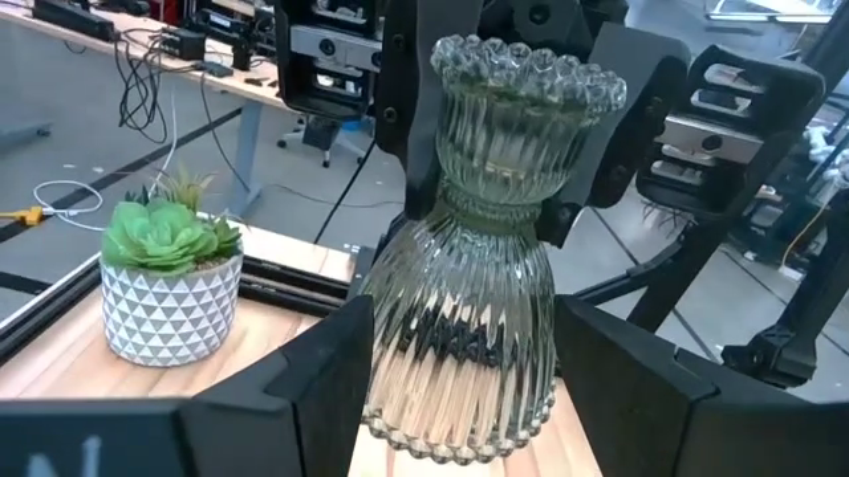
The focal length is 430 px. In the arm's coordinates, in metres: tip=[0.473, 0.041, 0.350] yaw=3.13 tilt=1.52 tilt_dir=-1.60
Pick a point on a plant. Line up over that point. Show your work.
Plant: pixel (170, 276)
Going straight down, the gripper lands at: (467, 317)
Gap right in the picture ≈ -0.206 m
Gap up in the picture ≈ 0.267 m
Picture right, in the arm's axes = (cos(yaw), sin(yaw)) = (cos(3.13), sin(3.13)) = (-1.000, 0.012)
Picture up, in the arm's axes = (-sin(yaw), cos(yaw)) = (-0.012, -1.000)
Move = gap right * picture right + gap up * picture up = -0.206 * (-1.000, 0.012) + 0.267 * (-0.012, -1.000) = (0.203, -0.269) m
Goal = tip + move = (0.473, 0.041) + (0.203, -0.269) = (0.676, -0.228) m
Length of the move = sqrt(0.203^2 + (-0.269)^2) = 0.337 m
Lined up before moving (within 0.02 m)? 0.337 >= 0.02, so no
